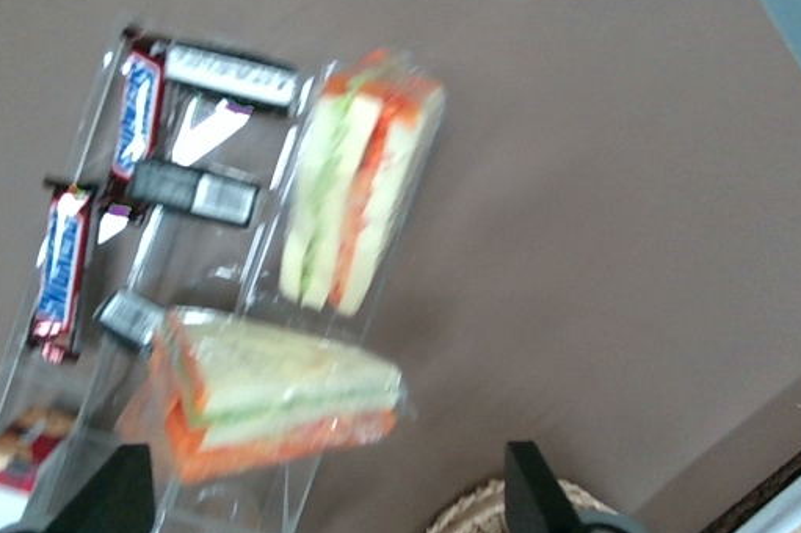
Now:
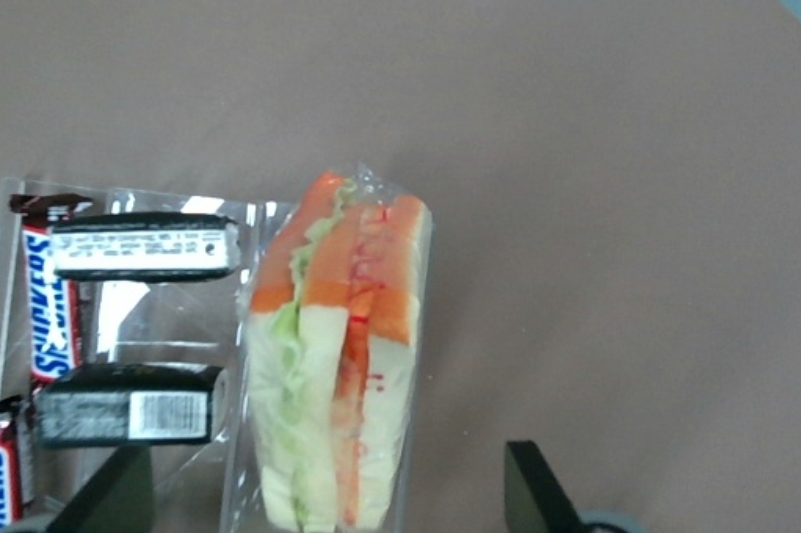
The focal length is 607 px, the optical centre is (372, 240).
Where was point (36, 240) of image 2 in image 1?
[137, 67]
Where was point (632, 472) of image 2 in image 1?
[553, 371]
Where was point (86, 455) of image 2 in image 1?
[135, 247]
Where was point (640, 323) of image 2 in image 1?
[590, 256]
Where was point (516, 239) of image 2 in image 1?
[508, 164]
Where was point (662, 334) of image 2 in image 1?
[605, 270]
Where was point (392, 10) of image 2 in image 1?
out of view
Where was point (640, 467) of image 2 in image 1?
[560, 369]
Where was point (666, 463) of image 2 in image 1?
[582, 371]
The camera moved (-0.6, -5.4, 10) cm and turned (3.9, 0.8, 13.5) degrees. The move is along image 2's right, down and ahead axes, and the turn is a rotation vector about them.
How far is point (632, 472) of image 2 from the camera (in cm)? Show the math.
Match in image 1: (553, 371)
Lens distortion: small
Corrected for the turn = (553, 371) rotated by (-3.9, -0.8, -13.5) degrees = (577, 368)
Disparity in y = 368 - 472 = -104 px
Pixels from centre = 368 - 240 = 128 px
Depth = (focal length × move down - pixels from centre × move ahead) / disparity = (607 × (-5.4) - 128 × 10) / (-104) = (-3277.8 - 1280) / (-104) = -4557.8 / (-104) = 43.8 cm
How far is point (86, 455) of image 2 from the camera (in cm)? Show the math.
Match in image 1: (135, 247)
Lens distortion: small
Corrected for the turn = (135, 247) rotated by (-3.9, -0.8, -13.5) degrees = (137, 345)
Disparity in y = 345 - 455 = -110 px
Pixels from centre = 345 - 240 = 105 px
Depth = (focal length × move down - pixels from centre × move ahead) / disparity = (607 × (-5.4) - 105 × 10) / (-110) = (-3277.8 - 1050) / (-110) = -4327.8 / (-110) = 39.3 cm
